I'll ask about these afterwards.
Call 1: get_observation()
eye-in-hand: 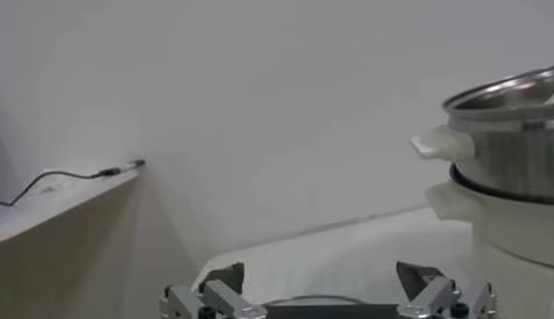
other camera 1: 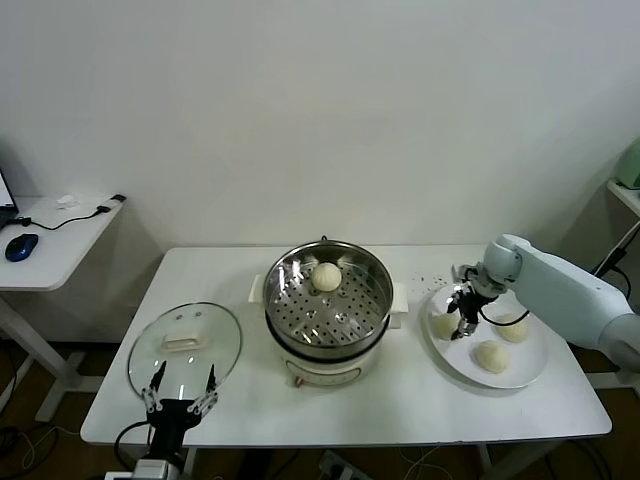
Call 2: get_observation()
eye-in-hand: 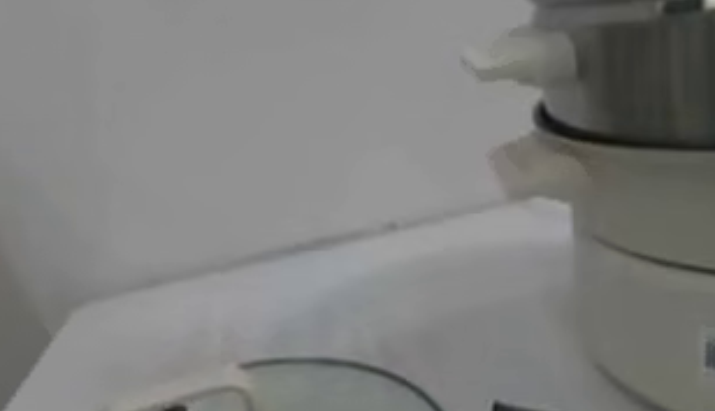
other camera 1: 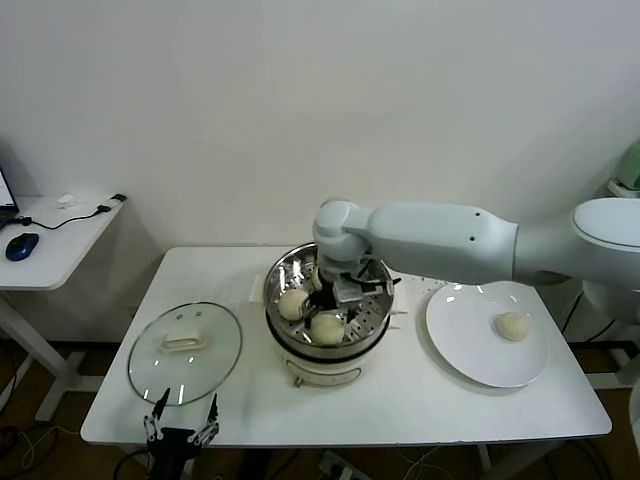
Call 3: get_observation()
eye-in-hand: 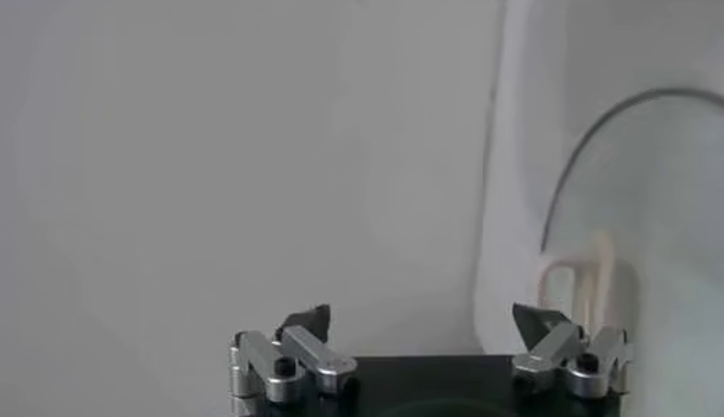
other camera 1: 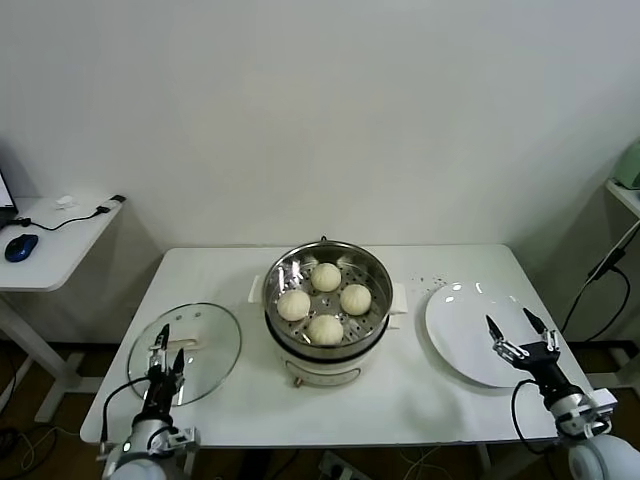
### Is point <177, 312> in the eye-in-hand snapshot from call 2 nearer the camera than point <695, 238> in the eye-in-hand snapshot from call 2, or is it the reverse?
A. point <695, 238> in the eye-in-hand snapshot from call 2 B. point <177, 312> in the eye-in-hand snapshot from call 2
A.

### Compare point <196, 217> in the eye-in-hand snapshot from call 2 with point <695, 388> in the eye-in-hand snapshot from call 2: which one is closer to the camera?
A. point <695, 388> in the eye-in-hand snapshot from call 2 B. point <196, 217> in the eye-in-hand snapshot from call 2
A.

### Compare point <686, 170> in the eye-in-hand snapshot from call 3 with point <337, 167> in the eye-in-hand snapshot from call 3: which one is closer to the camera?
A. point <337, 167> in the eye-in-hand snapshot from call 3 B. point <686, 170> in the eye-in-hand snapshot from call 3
B.

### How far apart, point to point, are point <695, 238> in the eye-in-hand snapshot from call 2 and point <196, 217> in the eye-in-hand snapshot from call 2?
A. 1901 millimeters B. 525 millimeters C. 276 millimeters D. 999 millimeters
B.

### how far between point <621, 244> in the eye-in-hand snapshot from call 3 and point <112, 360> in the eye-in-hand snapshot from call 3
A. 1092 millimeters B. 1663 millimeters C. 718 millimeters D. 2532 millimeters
C.

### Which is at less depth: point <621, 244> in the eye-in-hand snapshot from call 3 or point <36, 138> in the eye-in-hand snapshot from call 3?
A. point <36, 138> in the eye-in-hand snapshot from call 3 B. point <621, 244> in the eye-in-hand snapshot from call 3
B.

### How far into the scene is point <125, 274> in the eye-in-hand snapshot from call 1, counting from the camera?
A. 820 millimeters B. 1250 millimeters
A.

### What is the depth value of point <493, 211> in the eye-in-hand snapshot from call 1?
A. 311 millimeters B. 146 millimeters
A.

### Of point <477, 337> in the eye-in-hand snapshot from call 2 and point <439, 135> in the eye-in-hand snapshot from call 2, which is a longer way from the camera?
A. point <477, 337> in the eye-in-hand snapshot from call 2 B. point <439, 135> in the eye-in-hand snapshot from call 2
B.

